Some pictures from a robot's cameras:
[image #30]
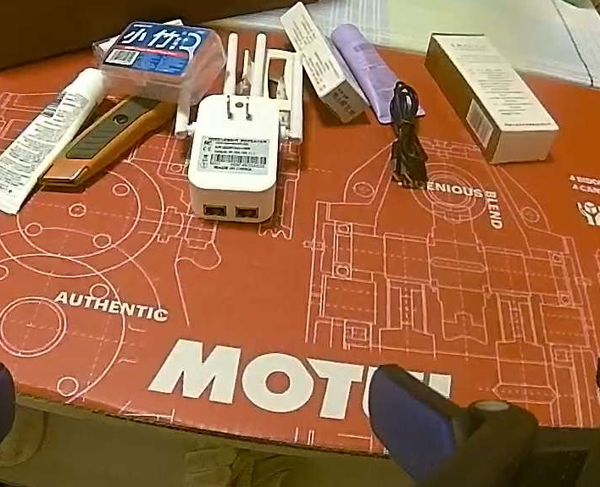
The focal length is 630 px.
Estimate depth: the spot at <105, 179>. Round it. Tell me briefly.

Roughly 0.43 metres.

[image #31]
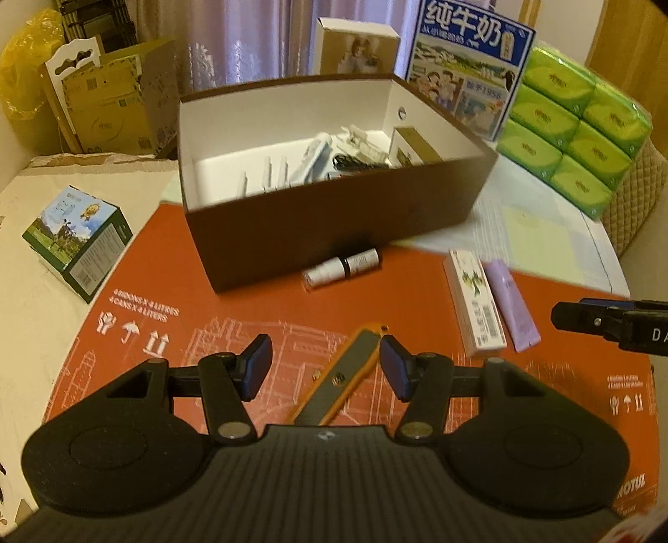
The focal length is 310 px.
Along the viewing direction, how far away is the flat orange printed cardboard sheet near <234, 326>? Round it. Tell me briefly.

Somewhere near 0.29 metres.

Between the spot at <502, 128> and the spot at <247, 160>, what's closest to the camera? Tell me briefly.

That's the spot at <247, 160>.

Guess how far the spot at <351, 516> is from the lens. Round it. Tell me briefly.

The camera is 0.04 metres from the spot at <351, 516>.

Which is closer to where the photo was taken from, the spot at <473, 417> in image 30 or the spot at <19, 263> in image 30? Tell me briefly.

The nearer one is the spot at <473, 417> in image 30.

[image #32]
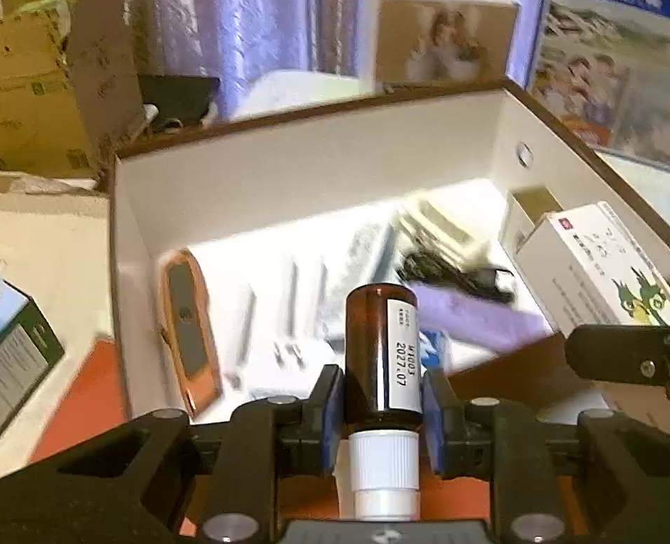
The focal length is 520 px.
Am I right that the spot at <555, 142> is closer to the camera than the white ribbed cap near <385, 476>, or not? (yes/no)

no

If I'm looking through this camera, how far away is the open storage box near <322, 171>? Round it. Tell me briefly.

0.43 metres from the camera.

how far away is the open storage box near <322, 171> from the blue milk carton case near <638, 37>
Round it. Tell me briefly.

Estimated: 0.36 metres.

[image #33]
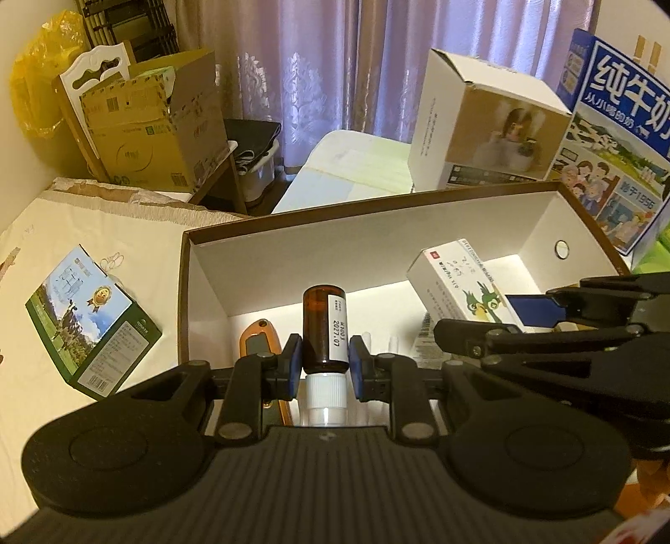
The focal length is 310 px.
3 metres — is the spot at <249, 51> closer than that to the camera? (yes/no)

yes

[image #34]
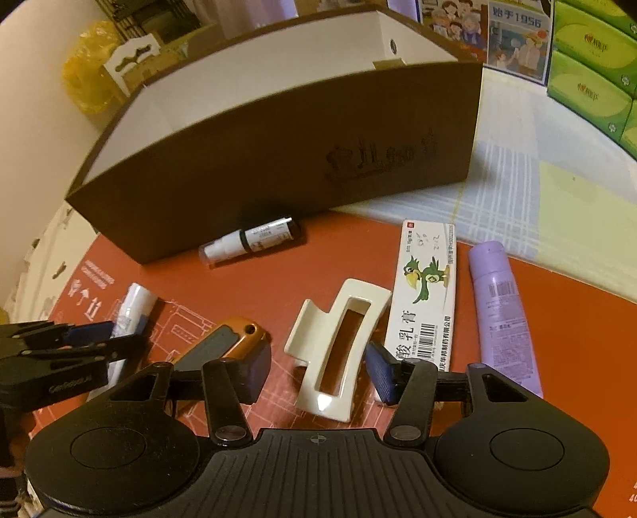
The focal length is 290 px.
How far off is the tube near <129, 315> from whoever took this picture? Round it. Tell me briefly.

It's about 0.22 metres away.

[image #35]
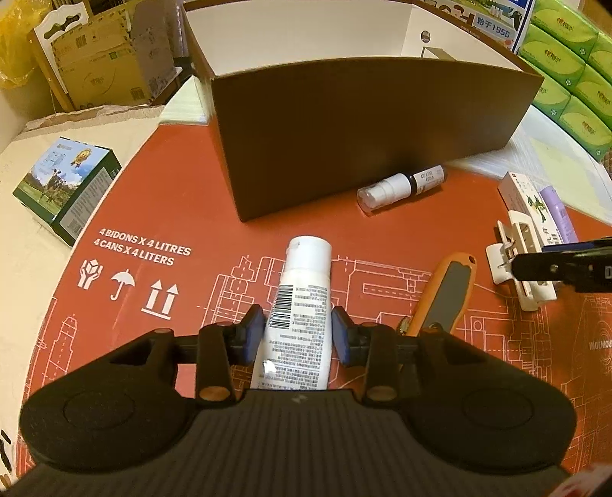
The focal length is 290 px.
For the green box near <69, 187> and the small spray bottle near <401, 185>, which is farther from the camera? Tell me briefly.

My answer is the green box.

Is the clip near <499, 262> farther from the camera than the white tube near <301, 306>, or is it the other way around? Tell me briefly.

It's the clip.

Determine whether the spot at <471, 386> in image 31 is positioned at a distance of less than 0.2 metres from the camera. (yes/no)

yes

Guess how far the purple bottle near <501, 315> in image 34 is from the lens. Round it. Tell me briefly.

The purple bottle near <501, 315> in image 34 sits about 0.16 metres away.

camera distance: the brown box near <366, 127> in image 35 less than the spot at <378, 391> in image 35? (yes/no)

no

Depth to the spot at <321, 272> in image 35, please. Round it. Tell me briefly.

It's roughly 0.15 metres from the lens.

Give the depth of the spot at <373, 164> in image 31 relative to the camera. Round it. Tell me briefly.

Roughly 0.43 metres from the viewpoint.

